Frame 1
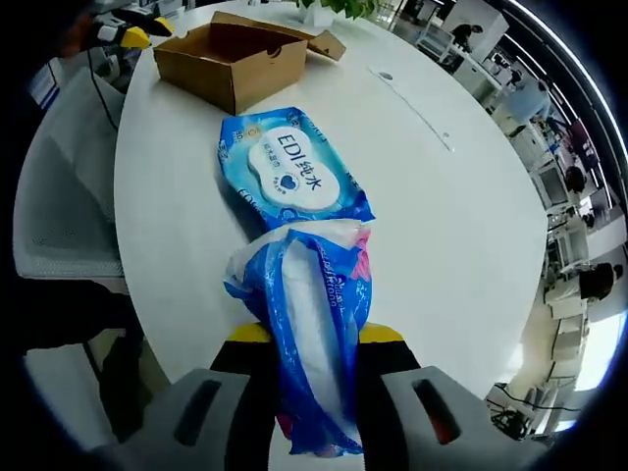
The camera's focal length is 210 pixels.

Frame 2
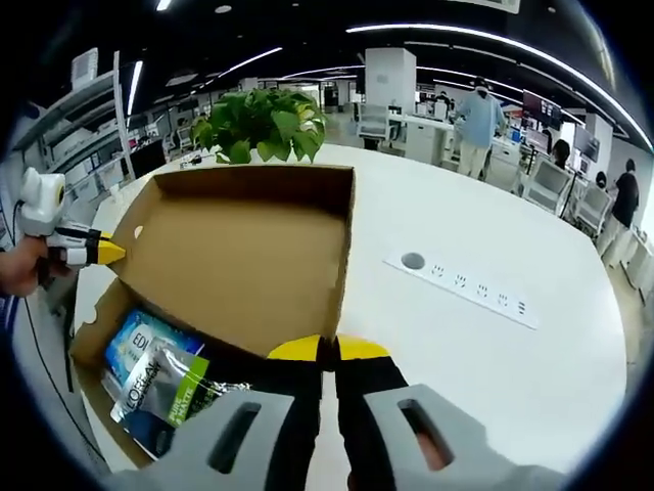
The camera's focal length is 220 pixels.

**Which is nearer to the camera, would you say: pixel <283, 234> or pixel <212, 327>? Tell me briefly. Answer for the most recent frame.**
Pixel <212, 327>, I think.

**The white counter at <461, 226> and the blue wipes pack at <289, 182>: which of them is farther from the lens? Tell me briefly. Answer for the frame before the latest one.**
The white counter is further away.

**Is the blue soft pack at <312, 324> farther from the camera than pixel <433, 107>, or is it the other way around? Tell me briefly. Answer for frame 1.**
It's pixel <433, 107>.

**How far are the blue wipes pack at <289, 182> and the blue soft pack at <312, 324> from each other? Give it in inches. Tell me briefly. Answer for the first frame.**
My estimate is 5.7 in.

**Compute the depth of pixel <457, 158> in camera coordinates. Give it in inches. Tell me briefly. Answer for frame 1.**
Its depth is about 13.0 in.

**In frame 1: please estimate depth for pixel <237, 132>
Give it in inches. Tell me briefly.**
Depth: 7.7 in.

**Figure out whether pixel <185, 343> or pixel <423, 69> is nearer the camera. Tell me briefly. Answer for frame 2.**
It's pixel <185, 343>.

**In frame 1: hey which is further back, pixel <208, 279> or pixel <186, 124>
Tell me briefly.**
Pixel <186, 124>, it's more distant.

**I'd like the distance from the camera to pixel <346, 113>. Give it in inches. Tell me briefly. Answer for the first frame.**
It's 11.7 in away.

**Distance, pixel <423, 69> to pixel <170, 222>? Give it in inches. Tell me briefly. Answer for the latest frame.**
262.5 in or so.

